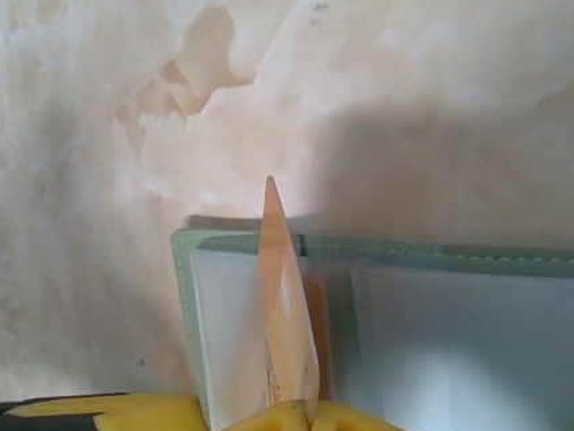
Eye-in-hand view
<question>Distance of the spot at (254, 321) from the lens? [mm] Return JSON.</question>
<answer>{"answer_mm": 156}</answer>
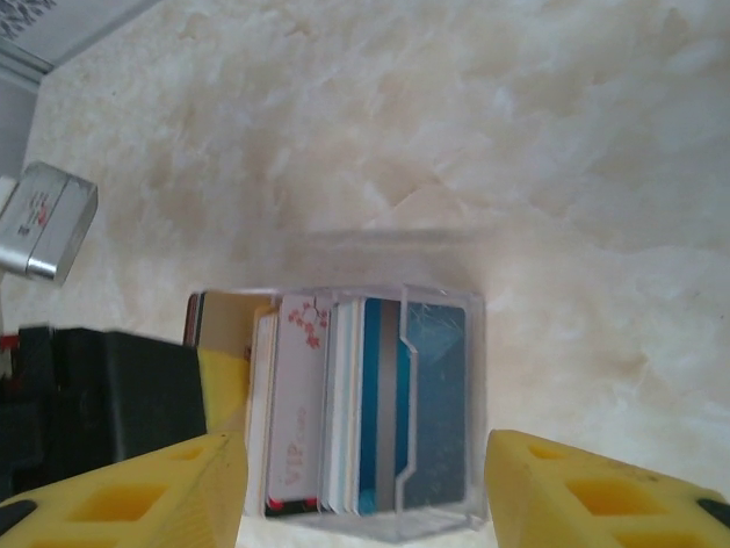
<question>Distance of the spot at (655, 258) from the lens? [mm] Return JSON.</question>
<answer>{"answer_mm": 184}</answer>
